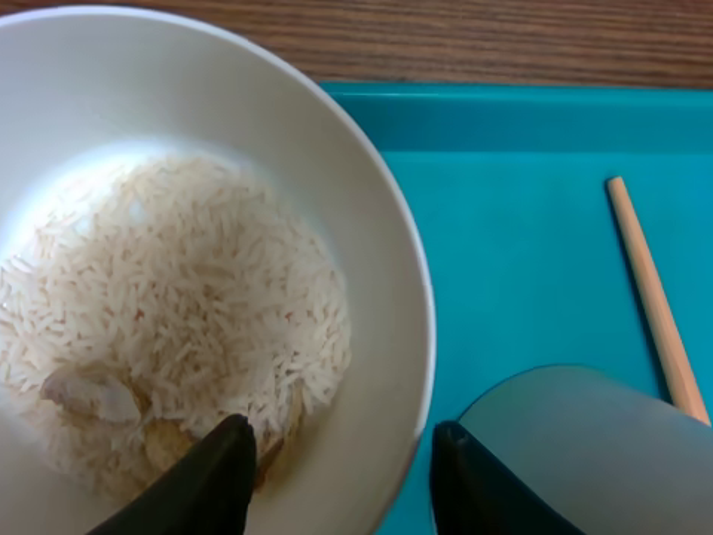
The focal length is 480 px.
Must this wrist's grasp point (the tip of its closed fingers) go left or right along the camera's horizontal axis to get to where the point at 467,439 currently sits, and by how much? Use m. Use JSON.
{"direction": "right", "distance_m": 0.022}

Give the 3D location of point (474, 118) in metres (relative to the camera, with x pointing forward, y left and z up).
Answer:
(0.130, -0.032, 0.040)

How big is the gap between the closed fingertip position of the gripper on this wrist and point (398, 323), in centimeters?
2.6

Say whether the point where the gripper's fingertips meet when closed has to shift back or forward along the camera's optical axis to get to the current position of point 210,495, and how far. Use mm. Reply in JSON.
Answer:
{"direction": "back", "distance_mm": 28}

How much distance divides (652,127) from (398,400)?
0.11 metres

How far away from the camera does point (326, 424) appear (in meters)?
0.12

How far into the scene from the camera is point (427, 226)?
139mm

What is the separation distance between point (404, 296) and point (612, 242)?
0.270 feet

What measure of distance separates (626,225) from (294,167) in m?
0.10

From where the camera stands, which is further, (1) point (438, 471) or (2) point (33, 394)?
(2) point (33, 394)

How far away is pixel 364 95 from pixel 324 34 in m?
0.03

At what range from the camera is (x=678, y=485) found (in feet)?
0.28

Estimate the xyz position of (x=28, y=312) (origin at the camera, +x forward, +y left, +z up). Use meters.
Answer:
(0.120, 0.083, -0.012)

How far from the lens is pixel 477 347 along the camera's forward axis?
14.1 cm

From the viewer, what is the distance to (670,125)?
0.448 feet

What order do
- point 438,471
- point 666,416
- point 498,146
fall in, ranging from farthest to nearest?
point 498,146
point 666,416
point 438,471

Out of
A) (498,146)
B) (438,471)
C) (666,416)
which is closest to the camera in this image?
(438,471)

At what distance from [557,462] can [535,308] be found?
0.05 metres

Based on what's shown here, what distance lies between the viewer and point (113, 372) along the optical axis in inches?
4.53

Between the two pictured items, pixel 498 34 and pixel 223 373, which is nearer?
pixel 223 373

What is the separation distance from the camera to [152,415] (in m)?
0.12

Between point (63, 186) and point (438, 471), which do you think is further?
point (63, 186)

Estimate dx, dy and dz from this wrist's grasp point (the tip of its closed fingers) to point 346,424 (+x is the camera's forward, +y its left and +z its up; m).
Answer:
(0.018, -0.001, -0.003)

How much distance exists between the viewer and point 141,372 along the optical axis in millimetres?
116

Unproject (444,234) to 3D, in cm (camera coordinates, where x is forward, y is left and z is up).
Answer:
(13.9, -2.5, 1.0)

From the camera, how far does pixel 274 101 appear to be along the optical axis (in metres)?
0.10

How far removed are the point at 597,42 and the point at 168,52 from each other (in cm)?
12.7
